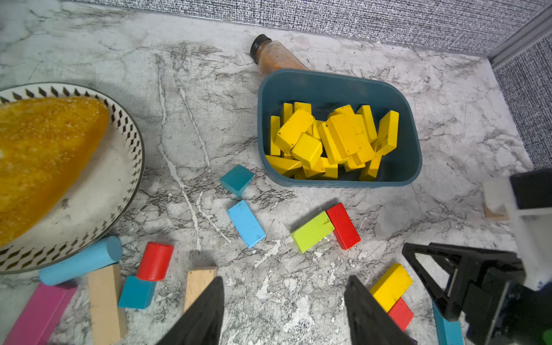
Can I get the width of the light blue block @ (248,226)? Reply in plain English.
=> Looks like 2.8 centimeters.
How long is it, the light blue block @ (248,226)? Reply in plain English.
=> It's 5.5 centimeters long.
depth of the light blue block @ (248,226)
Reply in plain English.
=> Somewhere near 25.6 centimeters.
